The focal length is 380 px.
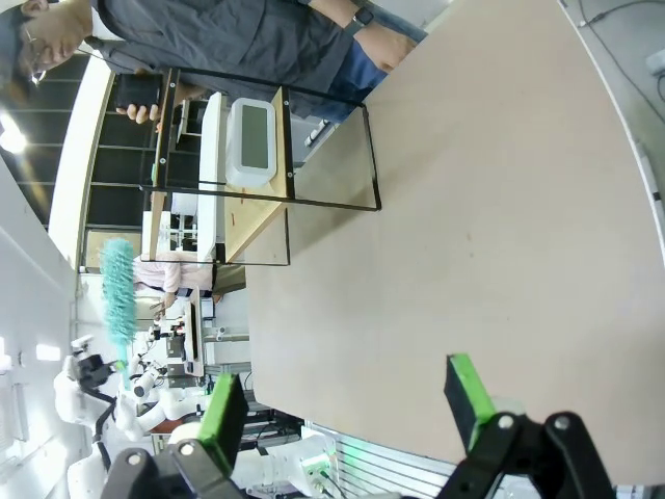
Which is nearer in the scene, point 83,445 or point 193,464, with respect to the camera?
point 193,464

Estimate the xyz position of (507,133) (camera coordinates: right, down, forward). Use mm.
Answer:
(195, -138, 373)

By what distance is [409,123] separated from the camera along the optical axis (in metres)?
0.52

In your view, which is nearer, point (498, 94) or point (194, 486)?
point (194, 486)

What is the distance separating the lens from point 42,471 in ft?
8.62

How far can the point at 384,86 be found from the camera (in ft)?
1.89

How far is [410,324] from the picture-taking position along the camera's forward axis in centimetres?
51.8

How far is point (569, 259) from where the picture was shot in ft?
1.01

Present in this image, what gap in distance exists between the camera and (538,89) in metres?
0.33

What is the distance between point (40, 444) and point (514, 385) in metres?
4.57

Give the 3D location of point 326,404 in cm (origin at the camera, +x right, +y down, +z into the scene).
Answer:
(-1.3, 30.9, 74.1)

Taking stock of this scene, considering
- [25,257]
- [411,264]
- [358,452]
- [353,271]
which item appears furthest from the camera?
[25,257]

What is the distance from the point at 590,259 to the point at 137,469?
1.190 feet

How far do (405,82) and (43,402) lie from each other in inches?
186.82

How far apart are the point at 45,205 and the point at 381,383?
6073 mm

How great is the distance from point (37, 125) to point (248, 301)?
6.08m

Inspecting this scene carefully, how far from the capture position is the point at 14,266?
2.61 metres

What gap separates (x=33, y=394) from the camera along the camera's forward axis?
9.469 ft

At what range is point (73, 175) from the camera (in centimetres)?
480.5

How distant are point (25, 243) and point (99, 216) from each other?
91.42 inches

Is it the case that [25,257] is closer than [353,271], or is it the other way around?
[353,271]

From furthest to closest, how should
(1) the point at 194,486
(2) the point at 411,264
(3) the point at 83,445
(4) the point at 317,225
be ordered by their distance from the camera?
(3) the point at 83,445 → (4) the point at 317,225 → (2) the point at 411,264 → (1) the point at 194,486

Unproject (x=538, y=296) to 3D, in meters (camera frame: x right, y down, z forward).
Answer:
(0.209, 0.041, 0.340)
